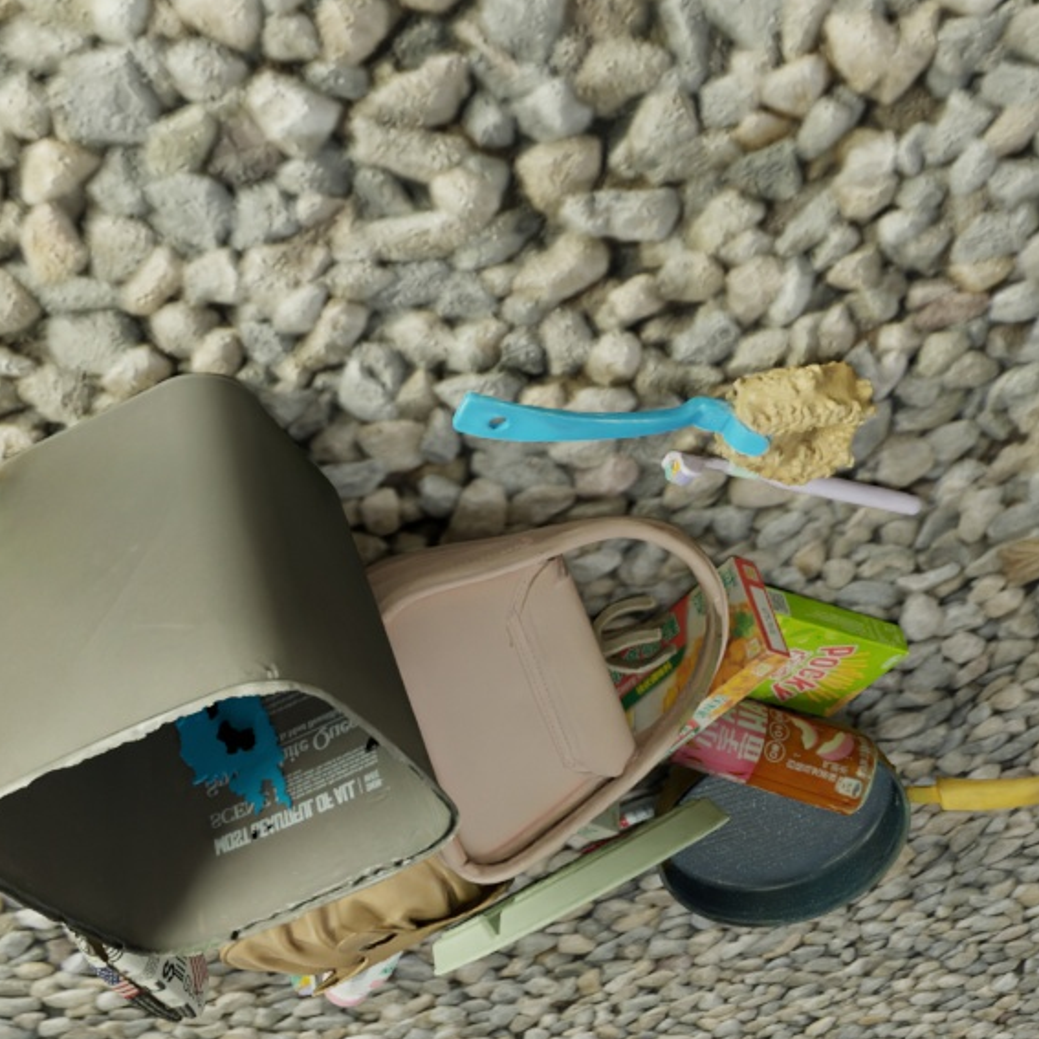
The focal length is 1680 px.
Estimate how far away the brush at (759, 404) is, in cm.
90.7
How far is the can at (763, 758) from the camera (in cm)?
117.5
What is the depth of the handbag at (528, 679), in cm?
100.2
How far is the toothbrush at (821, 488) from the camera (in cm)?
101.2
